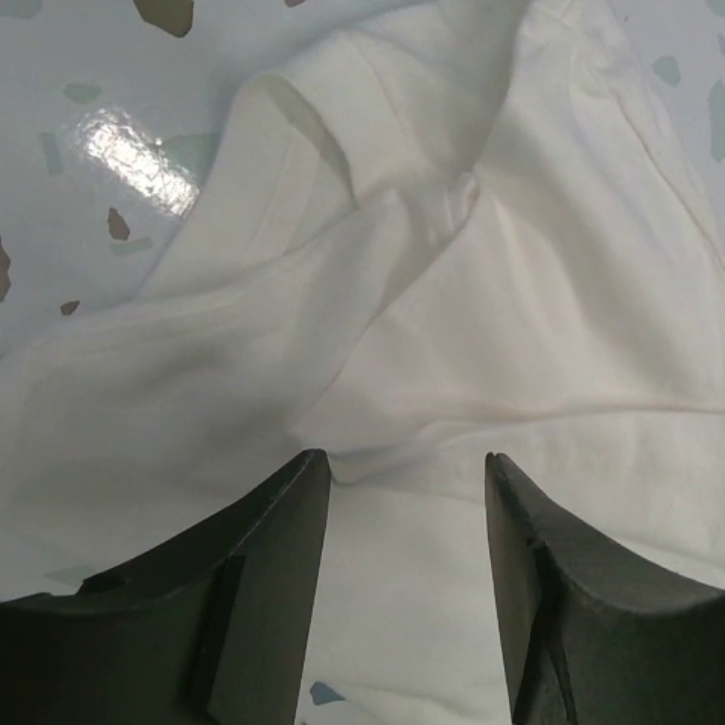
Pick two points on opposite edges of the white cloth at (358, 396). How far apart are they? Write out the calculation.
Actual size ≈ 20.7 cm
Edge pixels: (223, 138), (502, 670)
Apparent size = √((502 - 223)² + (670 - 138)²) = 601 px
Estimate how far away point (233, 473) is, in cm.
16.9
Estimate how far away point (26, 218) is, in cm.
15.1
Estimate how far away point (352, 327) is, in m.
0.182
